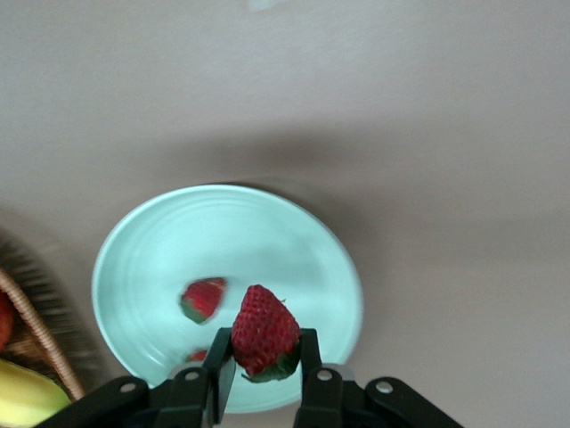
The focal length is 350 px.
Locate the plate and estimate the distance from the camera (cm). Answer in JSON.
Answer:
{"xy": [178, 242], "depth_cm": 25.9}

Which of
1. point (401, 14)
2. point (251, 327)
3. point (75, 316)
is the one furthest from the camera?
point (75, 316)

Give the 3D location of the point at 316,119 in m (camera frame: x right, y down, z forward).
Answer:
(0.019, -0.067, 0.233)

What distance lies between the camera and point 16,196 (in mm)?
254

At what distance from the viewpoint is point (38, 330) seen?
252 millimetres

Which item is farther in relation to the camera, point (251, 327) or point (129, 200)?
point (129, 200)

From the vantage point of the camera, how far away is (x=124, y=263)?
260 millimetres

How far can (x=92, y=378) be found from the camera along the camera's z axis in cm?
31.2

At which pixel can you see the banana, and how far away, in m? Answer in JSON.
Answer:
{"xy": [28, 401], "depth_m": 0.262}

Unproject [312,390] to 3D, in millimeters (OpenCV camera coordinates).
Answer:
(8, 55, 108)

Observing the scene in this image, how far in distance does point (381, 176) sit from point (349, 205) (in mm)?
31

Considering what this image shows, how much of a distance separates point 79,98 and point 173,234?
110mm

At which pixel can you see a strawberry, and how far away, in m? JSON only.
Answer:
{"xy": [265, 328], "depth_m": 0.145}

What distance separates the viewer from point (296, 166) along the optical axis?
24.4cm

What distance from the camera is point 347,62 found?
8.68 inches

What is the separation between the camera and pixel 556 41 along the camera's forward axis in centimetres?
21.5

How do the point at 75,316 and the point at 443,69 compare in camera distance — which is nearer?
the point at 443,69

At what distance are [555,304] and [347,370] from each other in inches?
9.52

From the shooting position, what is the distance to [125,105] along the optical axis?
0.23m

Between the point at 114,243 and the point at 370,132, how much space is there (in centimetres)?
19.6
